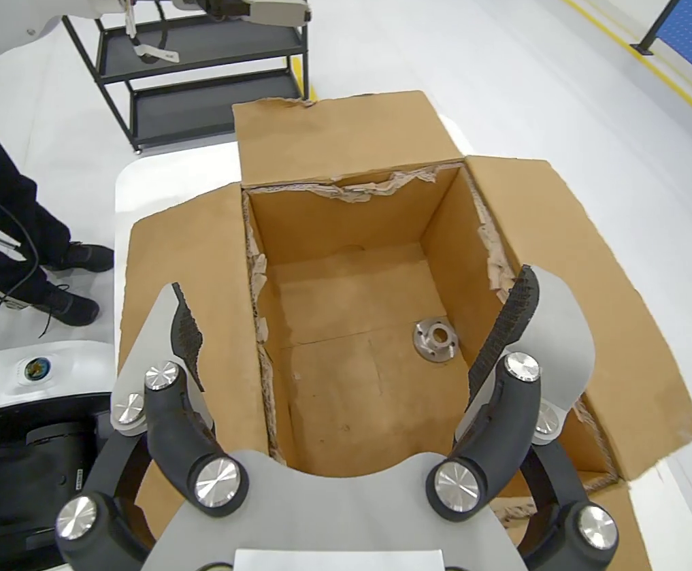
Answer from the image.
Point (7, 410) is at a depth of 65 centimetres.
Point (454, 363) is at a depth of 41 centimetres.
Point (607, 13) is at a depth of 215 centimetres.
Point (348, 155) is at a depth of 33 centimetres.
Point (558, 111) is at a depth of 163 centimetres.
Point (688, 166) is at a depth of 153 centimetres.
